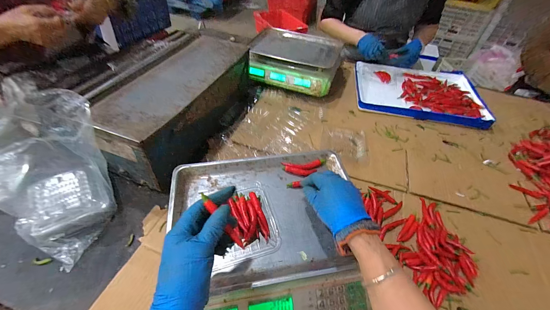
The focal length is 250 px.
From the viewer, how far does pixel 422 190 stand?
61.9 cm

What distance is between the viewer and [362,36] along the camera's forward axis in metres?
0.983

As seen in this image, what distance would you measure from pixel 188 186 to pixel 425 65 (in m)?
2.639

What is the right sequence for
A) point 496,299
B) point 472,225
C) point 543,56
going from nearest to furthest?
point 496,299, point 472,225, point 543,56

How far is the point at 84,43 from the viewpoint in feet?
2.461

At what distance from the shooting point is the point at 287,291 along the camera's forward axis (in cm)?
38.1

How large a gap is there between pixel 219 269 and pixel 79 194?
0.354 meters

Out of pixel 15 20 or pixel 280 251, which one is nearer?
pixel 280 251

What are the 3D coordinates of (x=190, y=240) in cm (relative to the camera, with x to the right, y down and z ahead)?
(-9.2, 9.3, 27.0)

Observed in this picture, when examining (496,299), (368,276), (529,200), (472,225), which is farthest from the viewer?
(529,200)

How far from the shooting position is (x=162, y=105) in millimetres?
551

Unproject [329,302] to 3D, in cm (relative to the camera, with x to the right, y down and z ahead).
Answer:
(8.6, 23.5, 39.3)

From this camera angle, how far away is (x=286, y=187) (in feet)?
1.583

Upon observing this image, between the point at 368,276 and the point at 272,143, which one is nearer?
the point at 368,276

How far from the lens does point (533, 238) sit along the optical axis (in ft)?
1.806

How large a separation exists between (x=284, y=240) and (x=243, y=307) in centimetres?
11.6

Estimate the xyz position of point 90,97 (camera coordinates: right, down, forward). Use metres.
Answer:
(-0.397, -0.122, 0.529)

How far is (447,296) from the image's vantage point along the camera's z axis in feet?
1.494

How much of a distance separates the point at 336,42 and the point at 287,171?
2.101 ft

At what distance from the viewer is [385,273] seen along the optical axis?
311mm

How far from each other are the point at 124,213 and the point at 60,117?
231 millimetres

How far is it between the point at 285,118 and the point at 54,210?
0.579m

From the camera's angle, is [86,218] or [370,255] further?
[86,218]
